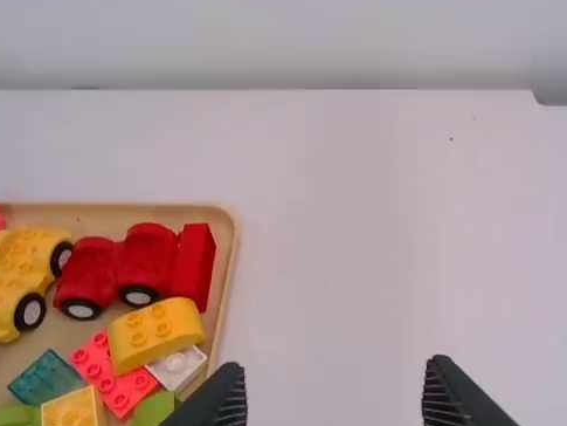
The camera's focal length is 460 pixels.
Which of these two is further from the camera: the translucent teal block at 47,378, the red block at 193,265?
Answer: The red block.
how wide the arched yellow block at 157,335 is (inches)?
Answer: 1.4 inches.
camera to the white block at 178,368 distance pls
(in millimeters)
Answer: 309 millimeters.
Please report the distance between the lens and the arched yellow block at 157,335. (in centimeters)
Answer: 30.1 centimeters.
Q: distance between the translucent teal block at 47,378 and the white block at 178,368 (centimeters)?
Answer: 8.1 centimeters.
